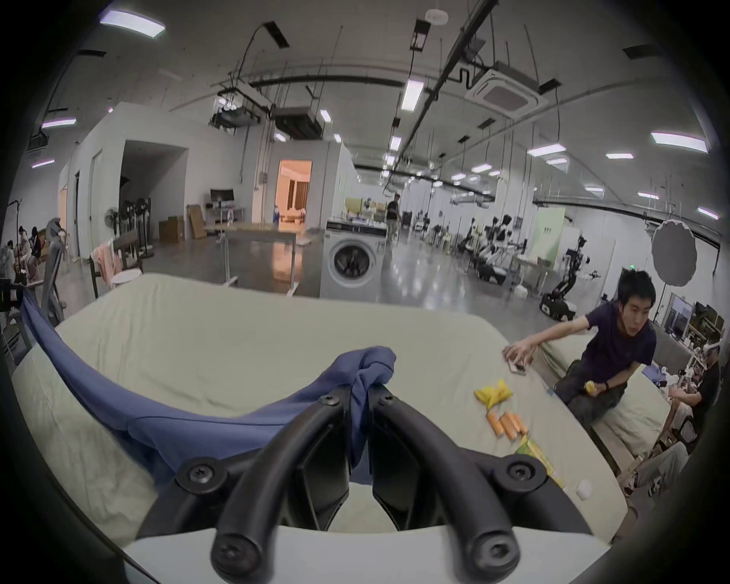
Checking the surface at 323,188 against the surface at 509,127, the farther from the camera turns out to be the surface at 323,188.
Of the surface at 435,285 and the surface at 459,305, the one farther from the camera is the surface at 435,285.
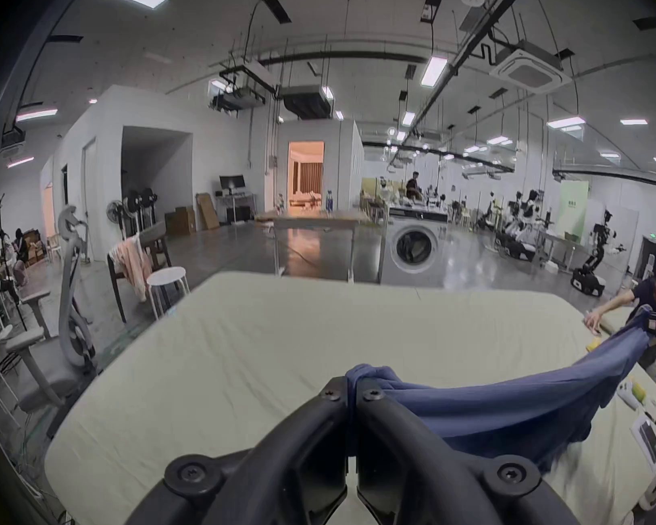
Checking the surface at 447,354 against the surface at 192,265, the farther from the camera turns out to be the surface at 192,265.
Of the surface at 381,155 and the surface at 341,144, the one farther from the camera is the surface at 381,155.
